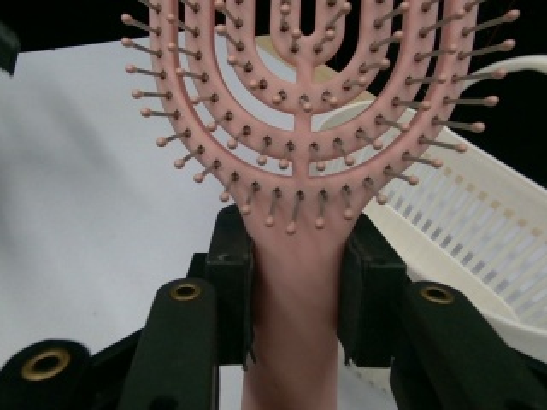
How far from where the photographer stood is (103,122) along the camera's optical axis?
0.343 m

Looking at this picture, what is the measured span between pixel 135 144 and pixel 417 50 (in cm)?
29.9

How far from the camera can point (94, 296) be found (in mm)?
221

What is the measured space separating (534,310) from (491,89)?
1562 mm

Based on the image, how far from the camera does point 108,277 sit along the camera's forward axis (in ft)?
0.759

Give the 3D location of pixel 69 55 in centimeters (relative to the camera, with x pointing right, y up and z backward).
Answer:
(-23.9, 17.5, -41.9)

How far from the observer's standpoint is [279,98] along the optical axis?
0.252ft

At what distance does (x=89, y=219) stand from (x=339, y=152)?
23.5 centimetres

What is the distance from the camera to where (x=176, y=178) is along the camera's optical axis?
1.009 feet

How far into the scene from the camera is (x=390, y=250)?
3.06 inches

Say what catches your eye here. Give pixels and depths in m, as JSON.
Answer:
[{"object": "hairbrush", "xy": [301, 128], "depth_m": 0.078}]

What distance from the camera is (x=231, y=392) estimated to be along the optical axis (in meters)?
0.197

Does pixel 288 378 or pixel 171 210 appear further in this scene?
pixel 171 210

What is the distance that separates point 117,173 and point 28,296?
0.120 m

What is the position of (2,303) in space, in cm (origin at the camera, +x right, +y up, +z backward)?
(-15.9, -5.8, -20.7)

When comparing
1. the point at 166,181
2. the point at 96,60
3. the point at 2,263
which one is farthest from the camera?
the point at 96,60

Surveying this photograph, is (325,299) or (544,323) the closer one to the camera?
(325,299)

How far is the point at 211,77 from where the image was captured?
3.01 inches
